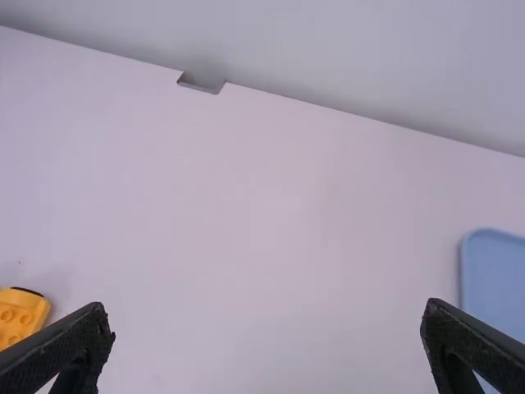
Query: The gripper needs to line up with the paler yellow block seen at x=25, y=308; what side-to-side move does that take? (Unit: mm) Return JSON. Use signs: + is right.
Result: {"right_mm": -193}
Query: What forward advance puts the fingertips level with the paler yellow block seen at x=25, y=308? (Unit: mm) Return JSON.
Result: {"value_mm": 122}
